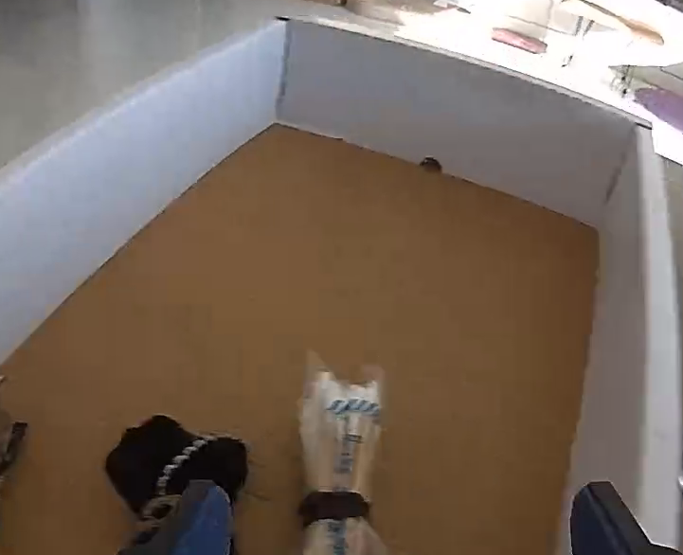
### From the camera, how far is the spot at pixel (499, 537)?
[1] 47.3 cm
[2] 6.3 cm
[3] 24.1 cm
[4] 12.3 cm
3

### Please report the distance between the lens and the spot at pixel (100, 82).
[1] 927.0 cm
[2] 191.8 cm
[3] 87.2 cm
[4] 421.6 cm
2

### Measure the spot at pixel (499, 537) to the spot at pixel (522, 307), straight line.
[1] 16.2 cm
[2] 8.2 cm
1

